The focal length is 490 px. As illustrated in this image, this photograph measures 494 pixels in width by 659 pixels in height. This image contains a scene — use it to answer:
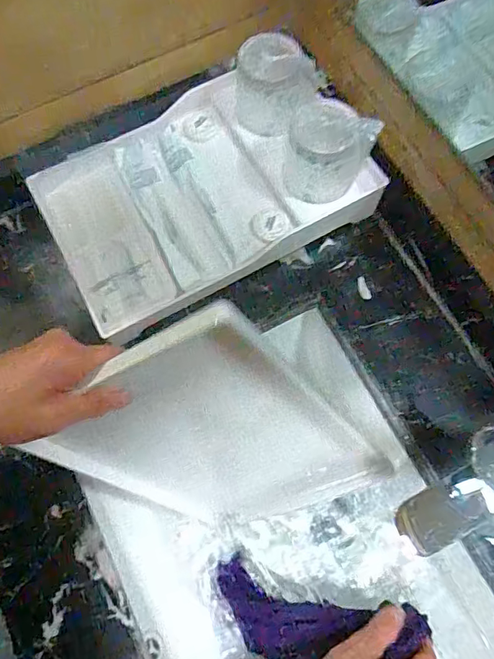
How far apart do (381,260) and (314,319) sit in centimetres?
9.7

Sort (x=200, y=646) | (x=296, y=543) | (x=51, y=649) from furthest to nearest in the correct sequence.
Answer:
(x=296, y=543) → (x=200, y=646) → (x=51, y=649)

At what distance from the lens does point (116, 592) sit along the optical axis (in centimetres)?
43.4

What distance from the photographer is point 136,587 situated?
49.3cm

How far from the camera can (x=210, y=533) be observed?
0.542 m

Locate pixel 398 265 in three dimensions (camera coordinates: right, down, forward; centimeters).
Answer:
(16.2, -6.8, 52.0)

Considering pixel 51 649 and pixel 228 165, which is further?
pixel 228 165

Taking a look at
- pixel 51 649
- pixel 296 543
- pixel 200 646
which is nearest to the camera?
pixel 51 649

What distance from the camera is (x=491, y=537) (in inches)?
17.34

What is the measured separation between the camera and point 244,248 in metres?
0.504

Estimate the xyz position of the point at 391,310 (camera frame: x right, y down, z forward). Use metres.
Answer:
(0.153, -0.020, 0.515)

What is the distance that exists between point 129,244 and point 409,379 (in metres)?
0.326

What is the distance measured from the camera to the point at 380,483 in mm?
506

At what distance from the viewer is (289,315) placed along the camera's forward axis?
1.716 ft

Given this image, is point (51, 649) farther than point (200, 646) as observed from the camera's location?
No

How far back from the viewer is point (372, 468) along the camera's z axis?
50.3 cm

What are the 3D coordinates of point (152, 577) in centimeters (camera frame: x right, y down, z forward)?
(-9.9, 25.8, 50.7)

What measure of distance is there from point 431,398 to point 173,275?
29.0 cm

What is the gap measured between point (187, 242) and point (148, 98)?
0.554 ft

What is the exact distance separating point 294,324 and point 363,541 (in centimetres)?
24.7

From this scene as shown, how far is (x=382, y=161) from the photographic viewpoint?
51.8cm

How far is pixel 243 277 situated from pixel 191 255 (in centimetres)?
6.0
